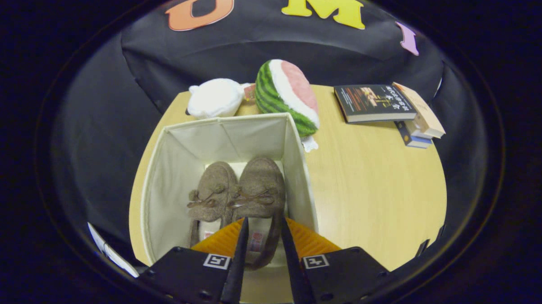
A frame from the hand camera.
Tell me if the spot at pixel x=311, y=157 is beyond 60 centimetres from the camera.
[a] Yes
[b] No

[b]

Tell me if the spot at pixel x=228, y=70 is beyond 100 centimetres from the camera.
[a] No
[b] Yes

[a]

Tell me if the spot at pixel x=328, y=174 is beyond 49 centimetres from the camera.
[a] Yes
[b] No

[b]

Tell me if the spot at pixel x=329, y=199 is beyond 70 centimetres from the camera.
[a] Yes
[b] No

[b]

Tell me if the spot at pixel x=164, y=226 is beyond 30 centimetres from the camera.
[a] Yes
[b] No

[b]

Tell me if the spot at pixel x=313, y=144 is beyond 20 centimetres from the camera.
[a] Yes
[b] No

[a]

